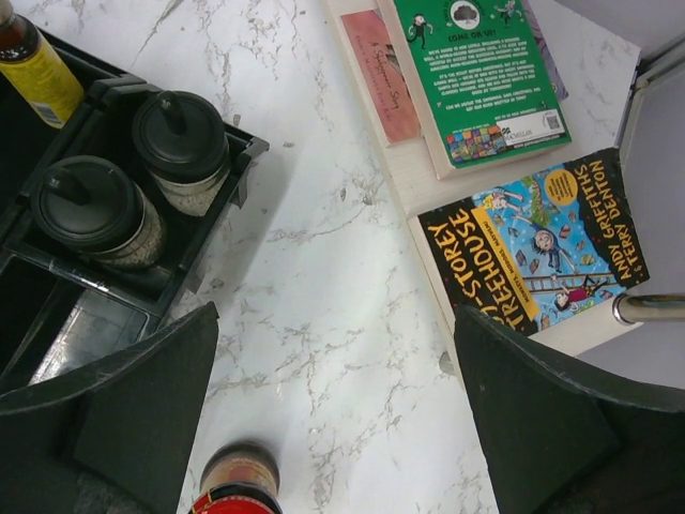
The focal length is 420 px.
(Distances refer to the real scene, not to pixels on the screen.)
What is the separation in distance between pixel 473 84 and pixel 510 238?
0.138m

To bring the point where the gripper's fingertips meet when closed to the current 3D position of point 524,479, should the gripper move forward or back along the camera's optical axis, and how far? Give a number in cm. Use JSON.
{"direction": "back", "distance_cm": 5.6}

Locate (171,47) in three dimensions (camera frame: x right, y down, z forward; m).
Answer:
(-0.168, -0.210, 0.414)

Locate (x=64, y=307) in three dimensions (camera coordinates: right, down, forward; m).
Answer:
(-0.241, 0.044, 0.362)

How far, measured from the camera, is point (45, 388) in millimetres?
81

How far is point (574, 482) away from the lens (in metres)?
0.073

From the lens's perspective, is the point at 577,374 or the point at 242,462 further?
the point at 242,462

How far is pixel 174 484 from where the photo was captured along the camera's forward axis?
11.1 centimetres

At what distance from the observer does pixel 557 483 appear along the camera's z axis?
0.260ft

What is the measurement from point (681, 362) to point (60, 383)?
452 millimetres

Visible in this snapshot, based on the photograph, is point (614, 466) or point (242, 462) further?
point (242, 462)

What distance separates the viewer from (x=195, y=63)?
1.366 ft

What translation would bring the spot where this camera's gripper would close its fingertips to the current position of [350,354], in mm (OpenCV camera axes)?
(12, 73, 256)

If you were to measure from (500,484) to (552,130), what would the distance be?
35.3cm

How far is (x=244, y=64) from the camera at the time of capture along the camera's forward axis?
42.6 centimetres

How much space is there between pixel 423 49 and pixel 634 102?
1.185 feet

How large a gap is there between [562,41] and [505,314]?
373 millimetres

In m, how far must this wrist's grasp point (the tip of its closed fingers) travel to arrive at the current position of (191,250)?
0.197

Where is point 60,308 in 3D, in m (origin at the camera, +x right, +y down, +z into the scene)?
(-0.244, 0.044, 0.362)

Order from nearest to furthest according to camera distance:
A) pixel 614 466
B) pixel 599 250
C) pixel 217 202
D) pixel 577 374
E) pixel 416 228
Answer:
pixel 614 466 < pixel 577 374 < pixel 217 202 < pixel 416 228 < pixel 599 250

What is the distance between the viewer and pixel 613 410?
0.063 m

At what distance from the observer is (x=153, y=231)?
331 millimetres

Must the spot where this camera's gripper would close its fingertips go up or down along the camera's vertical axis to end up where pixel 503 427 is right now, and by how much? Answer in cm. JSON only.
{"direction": "down", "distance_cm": 2.2}

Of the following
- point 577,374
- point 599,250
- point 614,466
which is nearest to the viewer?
point 614,466

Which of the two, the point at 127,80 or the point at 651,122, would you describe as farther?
the point at 651,122

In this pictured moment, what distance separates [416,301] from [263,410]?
0.181 metres

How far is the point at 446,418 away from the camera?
414 millimetres
